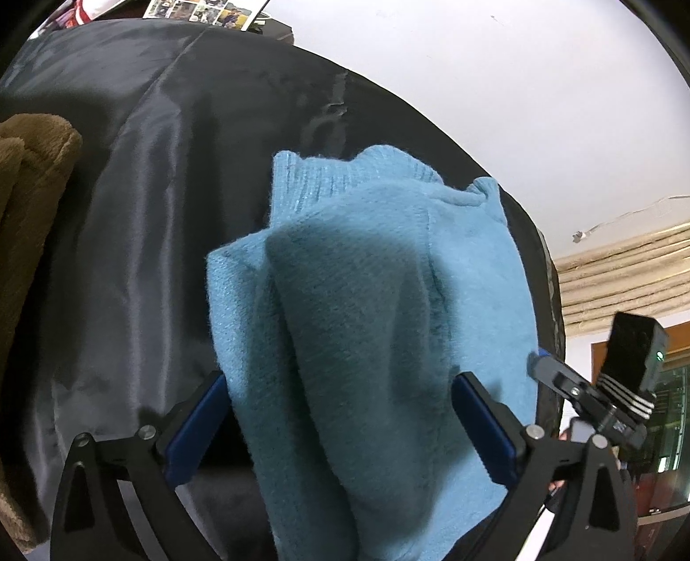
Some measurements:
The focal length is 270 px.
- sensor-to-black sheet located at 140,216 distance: 11.6 centimetres
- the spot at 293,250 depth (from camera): 9.4 centimetres
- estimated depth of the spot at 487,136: 70.8 centimetres
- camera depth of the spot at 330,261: 9.5 centimetres
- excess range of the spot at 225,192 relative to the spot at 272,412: 6.0 centimetres
